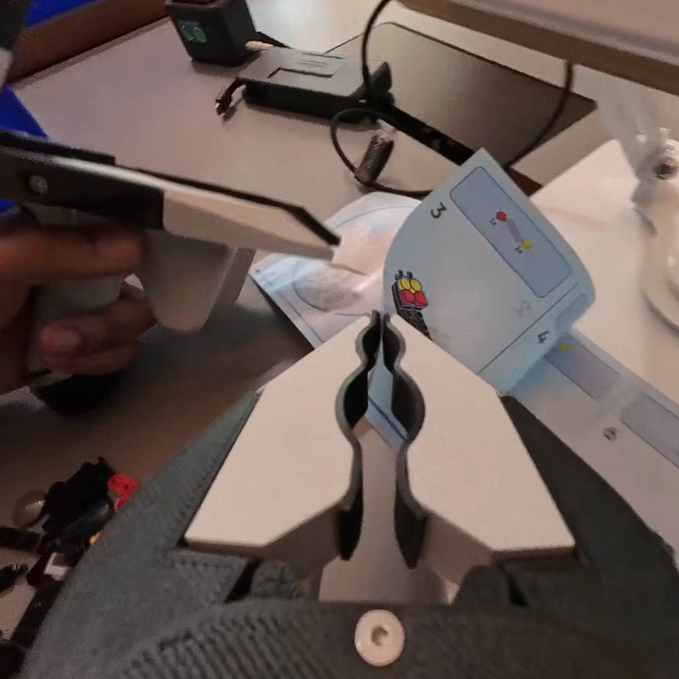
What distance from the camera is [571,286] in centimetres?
14.7

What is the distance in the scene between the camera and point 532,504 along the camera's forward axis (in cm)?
6.6

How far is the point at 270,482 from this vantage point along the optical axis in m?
0.075

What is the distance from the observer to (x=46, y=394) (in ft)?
0.736

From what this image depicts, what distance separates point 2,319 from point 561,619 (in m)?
0.220

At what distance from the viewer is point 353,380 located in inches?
3.92

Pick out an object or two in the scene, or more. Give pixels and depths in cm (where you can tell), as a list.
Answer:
- following pages [662, 440]: 15.3 cm
- black cable [335, 136]
- black power brick [311, 79]: 34.8 cm

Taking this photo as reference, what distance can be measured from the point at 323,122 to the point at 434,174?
0.399ft

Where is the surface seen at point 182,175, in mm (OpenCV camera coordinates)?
(-121, -130, 349)

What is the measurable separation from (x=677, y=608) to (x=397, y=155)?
0.305 m

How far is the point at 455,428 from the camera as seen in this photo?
8.3 centimetres

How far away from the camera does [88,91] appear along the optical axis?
479mm

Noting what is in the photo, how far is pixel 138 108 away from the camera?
16.97 inches

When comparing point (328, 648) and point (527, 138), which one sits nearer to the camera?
point (328, 648)

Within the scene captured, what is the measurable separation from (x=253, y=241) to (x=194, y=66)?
1.328 feet

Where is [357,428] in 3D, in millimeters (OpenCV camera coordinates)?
(10, 42, 192)
